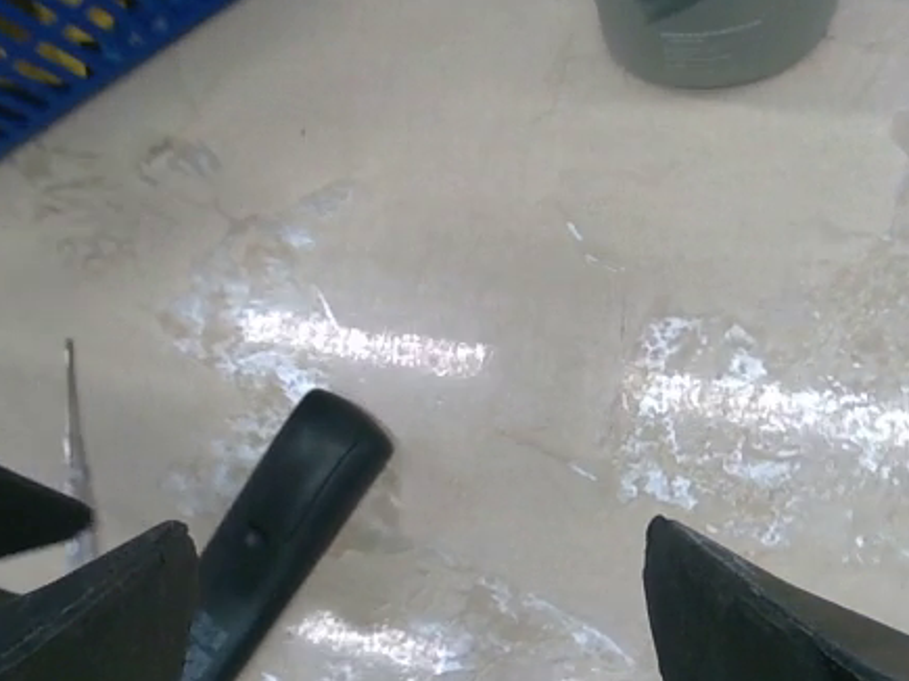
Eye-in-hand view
**Question:** what's the forward distance to the remote @ (278, 533) from the fingertips along the approach axis
Write numbers in words.
**Answer:** Four inches.

**Question:** The gripper must shift which way to line up with the remote @ (278, 533), left or right?
**Answer:** Left.

